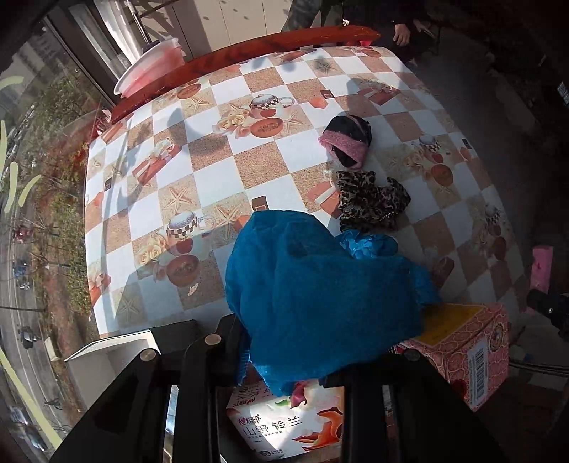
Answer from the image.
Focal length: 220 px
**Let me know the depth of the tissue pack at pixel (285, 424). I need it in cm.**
16.1 centimeters

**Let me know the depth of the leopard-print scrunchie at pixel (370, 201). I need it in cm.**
25.0 centimeters

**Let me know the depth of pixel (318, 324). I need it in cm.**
6.4 centimeters

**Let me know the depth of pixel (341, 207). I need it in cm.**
26.3 centimeters

